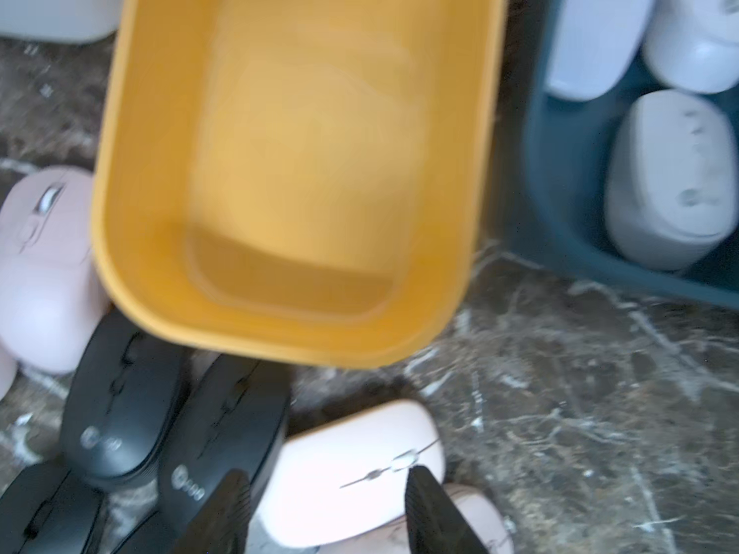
<question>Which direction word would guide someone correctly about where the white mouse at (334, 494) is relative to the black mouse at (33, 548), left or right?</question>
<answer>right</answer>
<question>Taking min over x of the image's centre point and the black mouse at (33, 548), which would be picked, the centre or the object?</question>
<answer>the object</answer>
